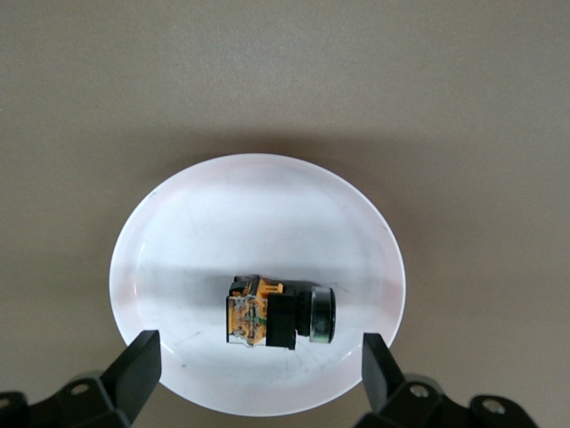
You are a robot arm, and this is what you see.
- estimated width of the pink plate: 184 mm.
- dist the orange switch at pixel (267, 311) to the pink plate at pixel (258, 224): 54 mm.
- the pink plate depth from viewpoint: 220 mm.
